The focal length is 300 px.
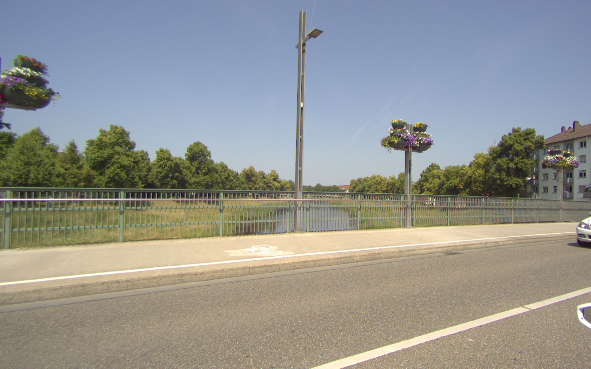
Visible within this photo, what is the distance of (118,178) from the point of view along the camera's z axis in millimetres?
58704

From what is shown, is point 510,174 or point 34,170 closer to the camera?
point 34,170

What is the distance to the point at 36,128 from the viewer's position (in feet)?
178

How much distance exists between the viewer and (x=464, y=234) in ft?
32.8

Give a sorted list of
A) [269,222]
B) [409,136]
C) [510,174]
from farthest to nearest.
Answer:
1. [510,174]
2. [409,136]
3. [269,222]

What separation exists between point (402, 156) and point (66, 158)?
59082 mm

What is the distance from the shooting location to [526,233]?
10.6 meters

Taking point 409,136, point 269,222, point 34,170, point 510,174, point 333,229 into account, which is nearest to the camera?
point 269,222

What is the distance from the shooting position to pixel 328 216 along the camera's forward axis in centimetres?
1042

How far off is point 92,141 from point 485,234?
214ft

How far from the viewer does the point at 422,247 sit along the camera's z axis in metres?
7.91

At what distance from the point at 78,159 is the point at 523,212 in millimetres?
64710

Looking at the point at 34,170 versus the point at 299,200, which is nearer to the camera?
the point at 299,200

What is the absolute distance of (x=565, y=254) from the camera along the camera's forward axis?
7488mm

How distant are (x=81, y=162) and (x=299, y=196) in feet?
191

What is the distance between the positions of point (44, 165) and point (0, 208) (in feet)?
139

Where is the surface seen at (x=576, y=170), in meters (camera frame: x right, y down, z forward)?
(56.18, -3.12, 61.13)

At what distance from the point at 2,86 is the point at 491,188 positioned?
280 feet

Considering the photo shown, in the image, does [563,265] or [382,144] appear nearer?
[563,265]

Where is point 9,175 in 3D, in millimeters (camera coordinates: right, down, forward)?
(-33856, -1260, 35635)

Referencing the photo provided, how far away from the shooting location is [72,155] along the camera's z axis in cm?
5233

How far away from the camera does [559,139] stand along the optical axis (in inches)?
2542

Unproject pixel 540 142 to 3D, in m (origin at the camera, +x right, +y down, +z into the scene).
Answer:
(52.45, -9.11, 65.35)
